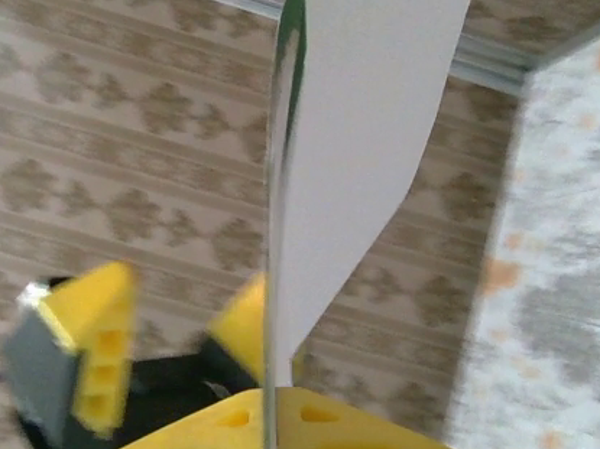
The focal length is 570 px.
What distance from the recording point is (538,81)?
68.0 centimetres

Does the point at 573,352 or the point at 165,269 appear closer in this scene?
the point at 573,352

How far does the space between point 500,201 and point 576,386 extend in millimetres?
270

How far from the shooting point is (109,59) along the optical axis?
698 millimetres

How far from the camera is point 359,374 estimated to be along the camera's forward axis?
0.731 metres

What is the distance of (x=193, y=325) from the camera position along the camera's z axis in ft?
2.300

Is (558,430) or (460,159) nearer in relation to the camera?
(558,430)

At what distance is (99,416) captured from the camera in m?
0.216

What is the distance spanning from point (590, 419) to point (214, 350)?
31.2 centimetres

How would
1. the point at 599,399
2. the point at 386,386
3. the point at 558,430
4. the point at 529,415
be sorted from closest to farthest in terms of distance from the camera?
the point at 599,399
the point at 558,430
the point at 529,415
the point at 386,386

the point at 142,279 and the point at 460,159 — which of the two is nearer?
the point at 142,279

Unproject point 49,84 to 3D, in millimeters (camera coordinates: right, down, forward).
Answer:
(-315, -176, 685)

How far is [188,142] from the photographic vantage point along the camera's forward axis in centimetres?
71.0

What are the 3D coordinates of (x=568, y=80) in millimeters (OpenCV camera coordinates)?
(287, -155, 613)

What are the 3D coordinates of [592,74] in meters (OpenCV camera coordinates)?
(0.292, -0.151, 0.574)

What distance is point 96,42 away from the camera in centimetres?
69.6

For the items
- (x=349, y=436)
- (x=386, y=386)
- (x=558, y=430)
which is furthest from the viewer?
(x=386, y=386)

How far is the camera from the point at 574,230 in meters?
0.537

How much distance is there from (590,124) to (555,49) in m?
0.176

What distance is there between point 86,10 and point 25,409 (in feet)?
2.004

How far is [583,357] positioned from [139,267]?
0.485 metres

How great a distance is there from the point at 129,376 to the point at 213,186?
1.436ft

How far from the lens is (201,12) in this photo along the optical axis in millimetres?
719
